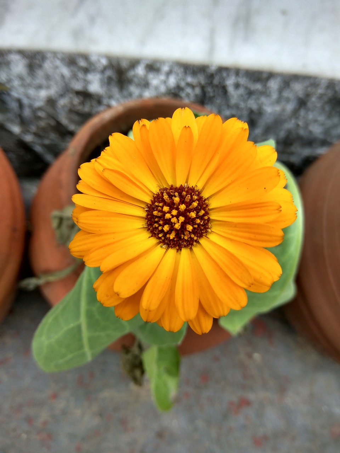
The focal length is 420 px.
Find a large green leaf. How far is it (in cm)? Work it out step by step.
Position in the image: (285, 262)
Edge pixels: (234, 334), (296, 183)
Size in the image = sqrt((296 - 234)^2 + (334 - 183)^2) = 163 px
Real size: about 6.7 cm
Depth = focal length * real size / size in the image = 420 * 6.7 / 163 = 17.3 cm
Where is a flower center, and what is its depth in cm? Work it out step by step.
Position in the image: (178, 216)
Edge pixels: (145, 216), (208, 216)
Size in the image = 208 - 145 = 63 px
Real size: about 2.2 cm
Depth = focal length * real size / size in the image = 420 * 2.2 / 63 = 14.7 cm
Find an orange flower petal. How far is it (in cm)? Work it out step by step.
Position in the image: (186, 286)
Edge pixels: (185, 247), (187, 320)
Size in the image = sqrt((187 - 185)^2 + (320 - 247)^2) = 73 px
Real size: about 2.1 cm
Depth = focal length * real size / size in the image = 420 * 2.1 / 73 = 12.1 cm
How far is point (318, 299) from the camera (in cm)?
20.0
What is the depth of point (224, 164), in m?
0.125
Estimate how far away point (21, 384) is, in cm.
23.2
